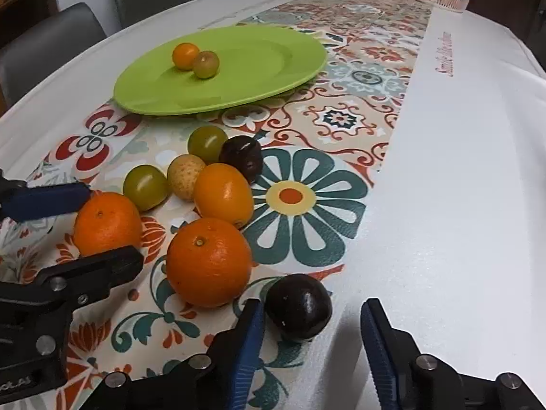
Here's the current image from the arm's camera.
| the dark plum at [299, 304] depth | 11.2 cm |
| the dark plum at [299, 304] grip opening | 2.5 cm |
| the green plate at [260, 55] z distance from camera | 27.7 cm |
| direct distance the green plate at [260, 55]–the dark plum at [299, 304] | 27.5 cm |
